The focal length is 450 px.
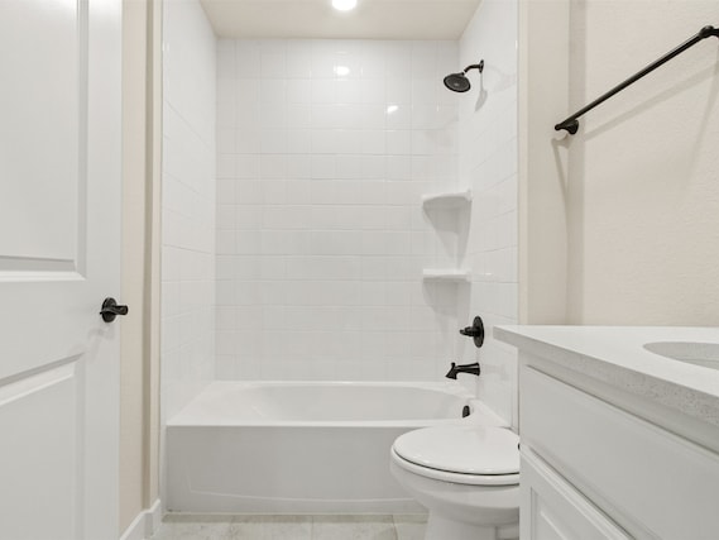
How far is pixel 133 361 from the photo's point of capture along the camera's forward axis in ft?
5.17

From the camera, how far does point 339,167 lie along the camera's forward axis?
105 inches

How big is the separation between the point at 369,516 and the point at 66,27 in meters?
1.92

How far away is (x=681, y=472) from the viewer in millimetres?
461

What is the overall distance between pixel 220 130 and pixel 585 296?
2091mm

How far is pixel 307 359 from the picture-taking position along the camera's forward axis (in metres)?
2.64

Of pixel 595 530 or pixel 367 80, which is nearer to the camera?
pixel 595 530

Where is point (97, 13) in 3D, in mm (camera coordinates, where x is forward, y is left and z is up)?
(1064, 627, 614)

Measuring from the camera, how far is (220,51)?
2616 mm

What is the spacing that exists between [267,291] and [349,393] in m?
0.76

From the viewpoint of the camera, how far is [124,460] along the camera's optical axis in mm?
1490

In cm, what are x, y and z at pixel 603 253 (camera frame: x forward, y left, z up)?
(153, -80, 5)

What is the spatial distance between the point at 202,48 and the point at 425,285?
5.76ft

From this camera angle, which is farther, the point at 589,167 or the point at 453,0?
the point at 453,0

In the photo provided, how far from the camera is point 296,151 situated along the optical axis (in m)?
2.64

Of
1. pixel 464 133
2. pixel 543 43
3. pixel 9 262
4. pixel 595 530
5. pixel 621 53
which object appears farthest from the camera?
pixel 464 133

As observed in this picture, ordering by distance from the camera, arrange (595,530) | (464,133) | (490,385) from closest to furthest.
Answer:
(595,530)
(490,385)
(464,133)

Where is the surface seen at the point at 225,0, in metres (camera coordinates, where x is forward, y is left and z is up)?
(2.24, 0.67, 1.34)

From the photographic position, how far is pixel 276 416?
2.51 meters

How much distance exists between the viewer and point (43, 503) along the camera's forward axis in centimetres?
88

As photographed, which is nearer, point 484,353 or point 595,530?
point 595,530

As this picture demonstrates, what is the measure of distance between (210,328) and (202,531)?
1.05 meters

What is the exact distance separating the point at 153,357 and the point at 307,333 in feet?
3.48
